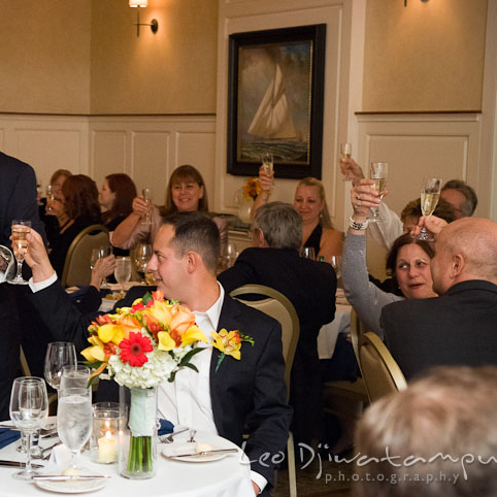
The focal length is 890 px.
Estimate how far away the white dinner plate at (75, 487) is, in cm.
218.4
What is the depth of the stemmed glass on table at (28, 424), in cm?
230.5
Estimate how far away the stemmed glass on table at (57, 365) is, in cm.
258.4
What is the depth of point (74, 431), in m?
2.289
